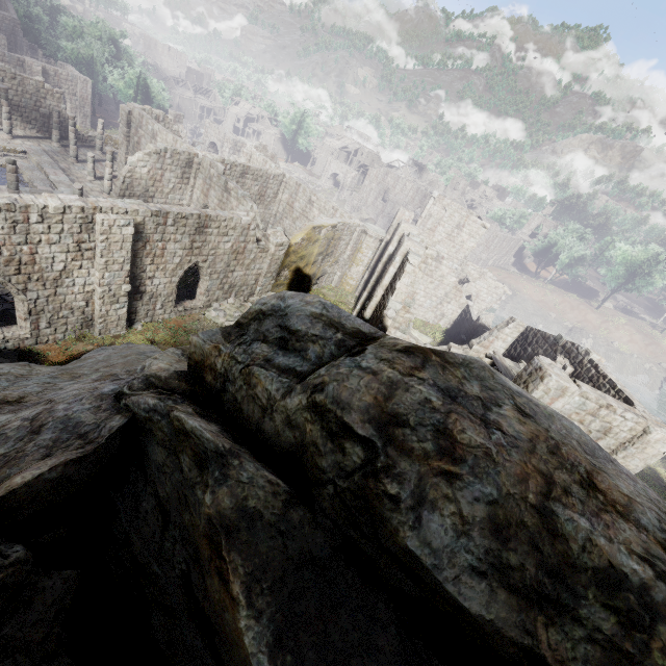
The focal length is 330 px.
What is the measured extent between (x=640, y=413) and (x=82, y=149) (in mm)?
48195

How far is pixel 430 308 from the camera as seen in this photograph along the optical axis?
31.7 m

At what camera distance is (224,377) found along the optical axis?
258 cm

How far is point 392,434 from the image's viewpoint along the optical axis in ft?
5.92

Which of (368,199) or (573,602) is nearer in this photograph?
(573,602)

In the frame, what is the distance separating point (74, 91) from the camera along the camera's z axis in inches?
1630

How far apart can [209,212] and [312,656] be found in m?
18.6

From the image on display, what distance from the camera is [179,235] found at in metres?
16.5

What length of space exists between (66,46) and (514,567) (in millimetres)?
69791

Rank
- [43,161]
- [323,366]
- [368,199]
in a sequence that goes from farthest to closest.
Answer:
[368,199] → [43,161] → [323,366]

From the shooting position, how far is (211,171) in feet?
78.8

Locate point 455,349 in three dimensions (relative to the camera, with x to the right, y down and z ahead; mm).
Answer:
(8474, 1118, 23078)

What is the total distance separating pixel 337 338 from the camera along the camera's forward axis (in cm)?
227

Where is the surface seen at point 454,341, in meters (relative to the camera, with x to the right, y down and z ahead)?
(11.02, 0.80, 30.27)

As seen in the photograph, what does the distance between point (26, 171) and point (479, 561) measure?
38311 mm

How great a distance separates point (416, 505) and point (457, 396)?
0.62m

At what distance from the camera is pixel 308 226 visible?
23641 mm

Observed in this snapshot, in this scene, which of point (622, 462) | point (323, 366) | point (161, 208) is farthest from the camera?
point (161, 208)

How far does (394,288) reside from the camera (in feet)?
62.2

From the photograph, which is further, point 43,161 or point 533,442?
point 43,161

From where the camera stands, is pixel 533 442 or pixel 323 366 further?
pixel 323 366

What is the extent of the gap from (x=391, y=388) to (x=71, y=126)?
40.1 m

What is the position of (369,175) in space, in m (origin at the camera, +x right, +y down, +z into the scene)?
(7.72, -32.93, 69.56)
